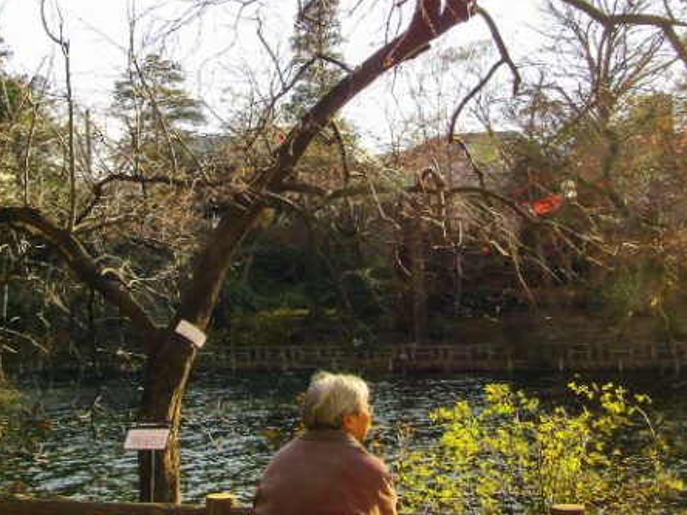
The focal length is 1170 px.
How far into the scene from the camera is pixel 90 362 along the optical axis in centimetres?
1082

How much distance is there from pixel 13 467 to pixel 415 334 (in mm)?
23229

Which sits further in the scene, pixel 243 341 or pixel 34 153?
pixel 243 341

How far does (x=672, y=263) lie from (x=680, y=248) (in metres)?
0.18

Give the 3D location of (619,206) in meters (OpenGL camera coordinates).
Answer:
(1.95, 0.36, -8.55)

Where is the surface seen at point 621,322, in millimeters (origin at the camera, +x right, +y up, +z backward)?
(8356, -1973, -36472)

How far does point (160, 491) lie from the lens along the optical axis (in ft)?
27.1

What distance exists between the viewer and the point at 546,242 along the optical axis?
10.8 metres

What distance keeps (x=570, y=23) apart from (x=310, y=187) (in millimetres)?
3277

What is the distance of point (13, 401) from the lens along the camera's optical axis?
17.2 m

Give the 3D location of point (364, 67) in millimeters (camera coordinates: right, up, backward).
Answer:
(131, 1248, -7734)

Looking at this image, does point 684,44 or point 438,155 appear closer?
point 684,44

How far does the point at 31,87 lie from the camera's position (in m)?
9.86

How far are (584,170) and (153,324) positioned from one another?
14.3ft

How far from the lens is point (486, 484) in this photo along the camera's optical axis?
868cm

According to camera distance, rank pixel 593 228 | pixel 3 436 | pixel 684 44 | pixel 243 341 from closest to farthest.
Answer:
pixel 684 44, pixel 593 228, pixel 3 436, pixel 243 341

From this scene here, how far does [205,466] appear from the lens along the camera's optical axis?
1773 centimetres

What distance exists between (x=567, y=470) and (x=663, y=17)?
10.8 ft

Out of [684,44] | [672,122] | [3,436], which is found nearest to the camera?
[684,44]

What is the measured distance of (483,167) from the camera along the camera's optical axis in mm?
9308

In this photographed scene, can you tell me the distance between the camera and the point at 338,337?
129 feet

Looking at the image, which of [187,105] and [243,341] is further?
[243,341]

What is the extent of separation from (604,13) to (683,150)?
2952 mm
